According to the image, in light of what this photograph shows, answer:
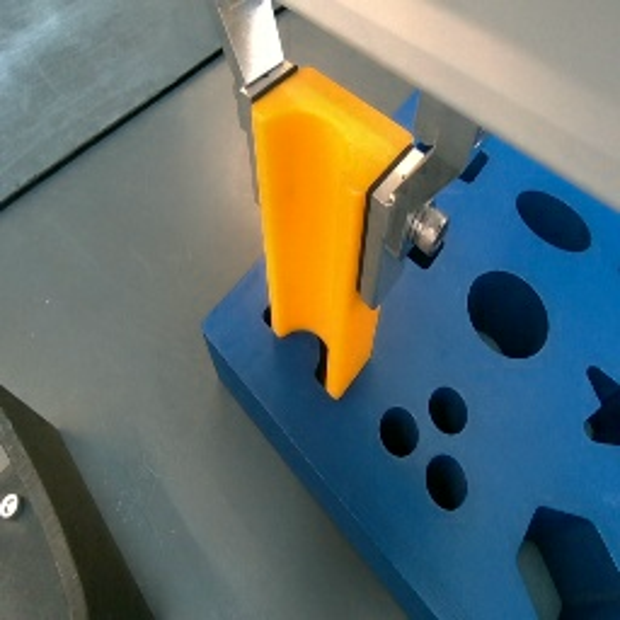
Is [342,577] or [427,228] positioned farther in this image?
[342,577]

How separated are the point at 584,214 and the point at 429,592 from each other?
199 millimetres

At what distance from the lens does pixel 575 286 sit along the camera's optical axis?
214mm

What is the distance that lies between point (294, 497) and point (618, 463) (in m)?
0.161

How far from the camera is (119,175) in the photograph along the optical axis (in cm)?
33.2

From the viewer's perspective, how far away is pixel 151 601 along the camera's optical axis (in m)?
0.200

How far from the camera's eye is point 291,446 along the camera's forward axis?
18.7cm

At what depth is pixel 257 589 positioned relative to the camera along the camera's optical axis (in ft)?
0.659

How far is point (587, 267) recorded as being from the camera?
8.65 inches

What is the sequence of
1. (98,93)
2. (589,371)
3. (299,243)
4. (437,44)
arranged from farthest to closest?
(98,93) > (589,371) > (299,243) > (437,44)

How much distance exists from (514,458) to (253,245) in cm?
20.4

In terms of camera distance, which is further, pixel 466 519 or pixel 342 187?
pixel 466 519

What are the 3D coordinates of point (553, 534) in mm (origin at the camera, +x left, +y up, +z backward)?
(-127, -85, -189)

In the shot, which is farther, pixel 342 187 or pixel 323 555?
pixel 323 555

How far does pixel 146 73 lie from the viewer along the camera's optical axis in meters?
0.365

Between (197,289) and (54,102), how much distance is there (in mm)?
195

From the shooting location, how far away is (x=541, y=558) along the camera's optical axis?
0.205 metres

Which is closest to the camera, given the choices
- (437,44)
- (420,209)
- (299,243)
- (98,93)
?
(437,44)

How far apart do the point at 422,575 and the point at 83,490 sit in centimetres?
18.5

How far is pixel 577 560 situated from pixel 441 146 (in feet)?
0.568

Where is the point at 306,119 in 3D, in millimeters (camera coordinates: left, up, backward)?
(-1, 48, -126)

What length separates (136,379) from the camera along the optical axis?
252mm

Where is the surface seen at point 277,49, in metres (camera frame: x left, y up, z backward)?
(0.009, 0.069, -0.133)
